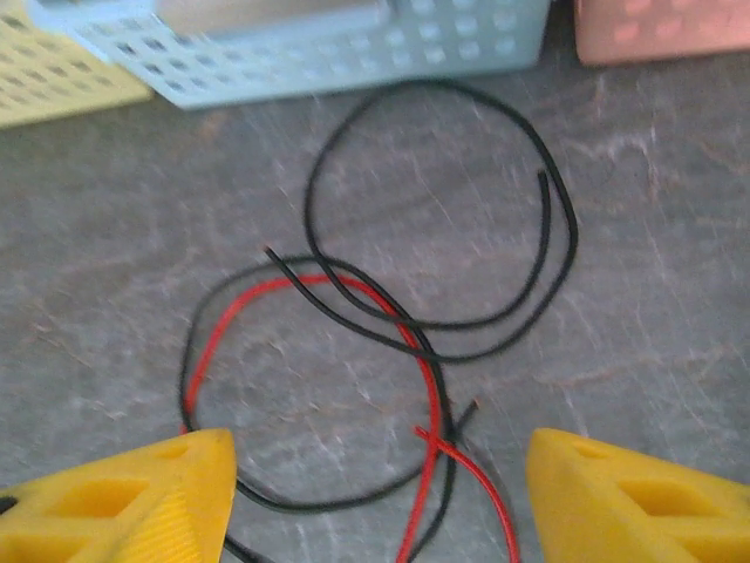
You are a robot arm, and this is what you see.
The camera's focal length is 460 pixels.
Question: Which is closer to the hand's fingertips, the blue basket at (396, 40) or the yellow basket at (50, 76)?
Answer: the blue basket

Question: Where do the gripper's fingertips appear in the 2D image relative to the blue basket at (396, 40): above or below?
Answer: below

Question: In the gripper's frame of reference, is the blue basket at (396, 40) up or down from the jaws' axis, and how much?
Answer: up 7.8 cm

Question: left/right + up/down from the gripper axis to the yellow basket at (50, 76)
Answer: left 17.3 cm; up 6.3 cm

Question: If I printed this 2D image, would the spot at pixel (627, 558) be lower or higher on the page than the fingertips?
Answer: lower

